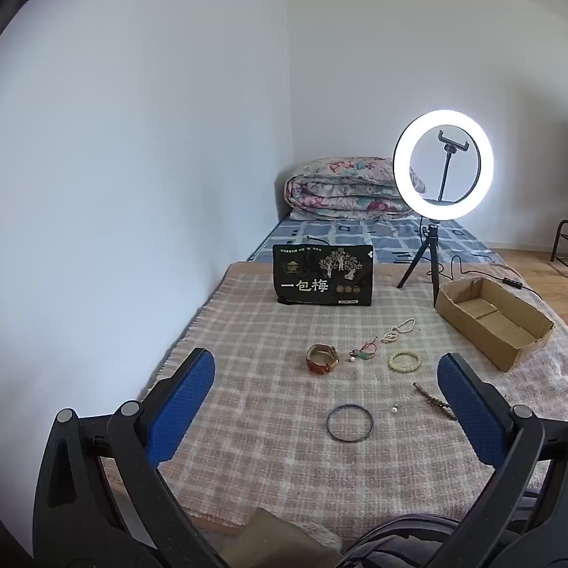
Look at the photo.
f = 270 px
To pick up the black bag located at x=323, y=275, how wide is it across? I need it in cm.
14.6
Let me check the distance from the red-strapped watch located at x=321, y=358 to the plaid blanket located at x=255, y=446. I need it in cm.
21.2
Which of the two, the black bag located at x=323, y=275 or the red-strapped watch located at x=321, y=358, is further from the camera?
black bag
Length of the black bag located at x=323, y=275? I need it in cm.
23.7
